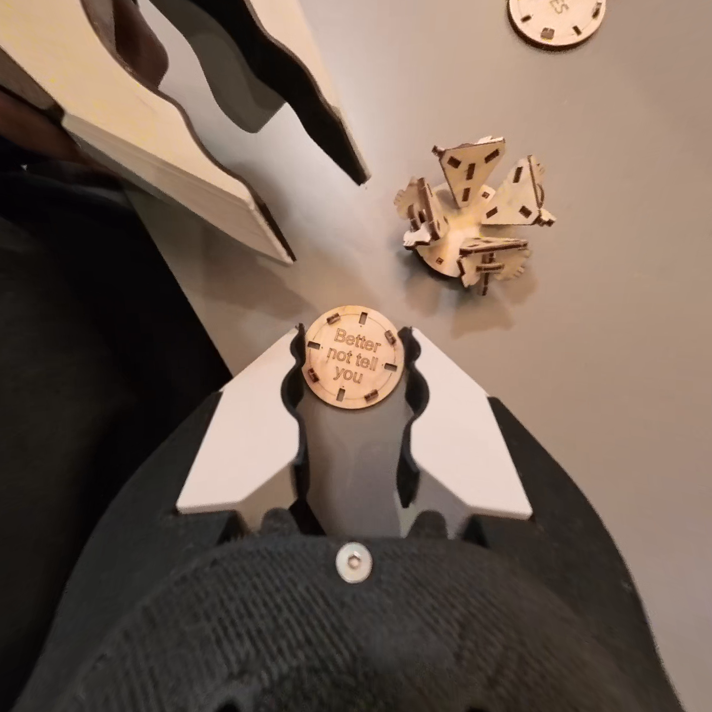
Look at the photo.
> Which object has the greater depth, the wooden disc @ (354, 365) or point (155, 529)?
the wooden disc @ (354, 365)
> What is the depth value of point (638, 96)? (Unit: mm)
165 millimetres
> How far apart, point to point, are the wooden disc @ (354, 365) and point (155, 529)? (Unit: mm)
106 millimetres
